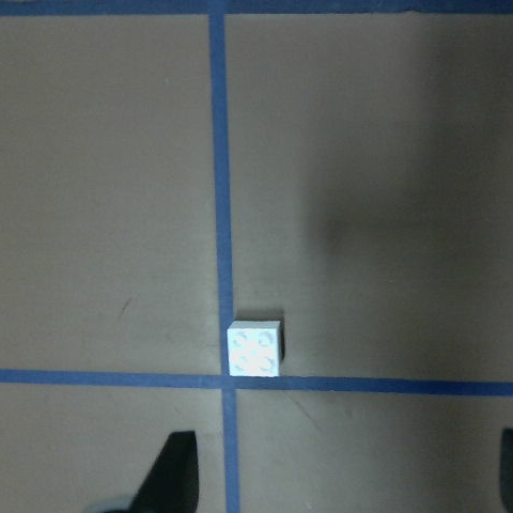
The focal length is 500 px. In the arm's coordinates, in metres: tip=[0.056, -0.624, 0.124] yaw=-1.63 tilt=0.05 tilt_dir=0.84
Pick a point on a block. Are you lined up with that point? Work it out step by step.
Block: pixel (253, 341)
Going straight down, the gripper lands at: (342, 321)
Gap right in the image: about -0.058 m
Gap up in the image: about -0.010 m
Image right, in the arm's axes = (cos(yaw), sin(yaw)) = (cos(-1.63), sin(-1.63)) = (-0.059, -0.998)
Image up, in the arm's axes = (-sin(yaw), cos(yaw)) = (0.998, -0.059)
Move = gap right * image right + gap up * image up = -0.058 * (-0.059, -0.998) + (-0.010) * (0.998, -0.059) = (-0.007, 0.058) m
Target = tip + move = (0.056, -0.624) + (-0.007, 0.058) = (0.049, -0.566) m
Distance to move = sqrt((-0.007)^2 + 0.058^2) = 0.058 m
Lined up (within 0.02 m)? 0.058 >= 0.02, so no
